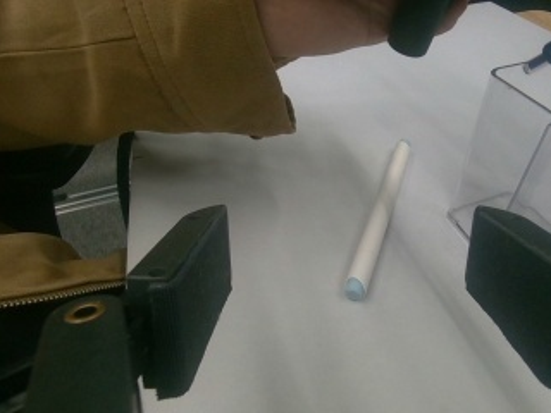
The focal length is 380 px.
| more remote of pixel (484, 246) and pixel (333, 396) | pixel (333, 396) |
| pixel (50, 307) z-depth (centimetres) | 24.3 |
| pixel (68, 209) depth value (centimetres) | 126.4 |
